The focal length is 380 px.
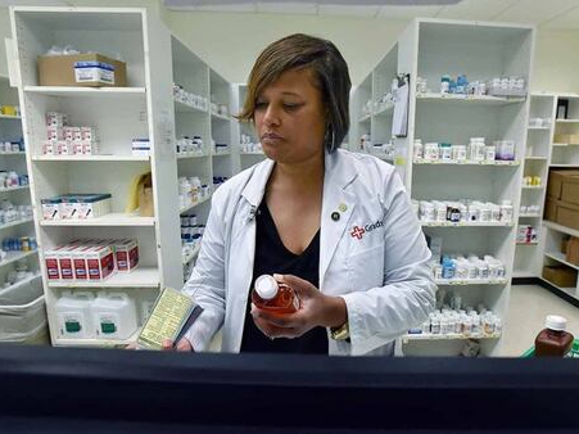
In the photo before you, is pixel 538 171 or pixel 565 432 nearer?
pixel 565 432

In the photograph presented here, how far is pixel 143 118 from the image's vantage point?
2.57 metres

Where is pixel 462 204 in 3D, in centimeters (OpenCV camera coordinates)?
(121, -9, 253)

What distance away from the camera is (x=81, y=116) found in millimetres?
2585

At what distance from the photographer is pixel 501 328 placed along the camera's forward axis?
2648 mm

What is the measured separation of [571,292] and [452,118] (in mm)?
3066

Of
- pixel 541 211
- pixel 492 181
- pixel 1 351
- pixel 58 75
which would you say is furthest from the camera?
pixel 541 211

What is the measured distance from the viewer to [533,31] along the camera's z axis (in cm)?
231

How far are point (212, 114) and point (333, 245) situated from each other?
3.25 metres

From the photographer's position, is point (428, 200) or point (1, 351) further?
point (428, 200)

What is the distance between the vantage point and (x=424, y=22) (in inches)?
90.7

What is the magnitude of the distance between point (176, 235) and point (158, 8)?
3.23m

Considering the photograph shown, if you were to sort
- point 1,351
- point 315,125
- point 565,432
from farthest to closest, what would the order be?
point 315,125 > point 1,351 > point 565,432

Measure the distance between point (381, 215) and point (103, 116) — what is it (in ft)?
7.34

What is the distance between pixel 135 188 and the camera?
256 cm

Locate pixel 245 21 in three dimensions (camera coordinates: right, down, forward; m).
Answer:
(-0.57, -2.64, 5.13)

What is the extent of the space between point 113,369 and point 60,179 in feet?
8.85

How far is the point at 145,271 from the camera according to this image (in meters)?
2.67

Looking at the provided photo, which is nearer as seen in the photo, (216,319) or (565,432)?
(565,432)

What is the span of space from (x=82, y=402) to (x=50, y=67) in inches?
100

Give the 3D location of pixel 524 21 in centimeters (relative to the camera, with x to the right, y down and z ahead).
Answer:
(315, -262, 478)

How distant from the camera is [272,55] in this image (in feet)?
2.94

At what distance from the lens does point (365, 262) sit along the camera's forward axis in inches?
38.6
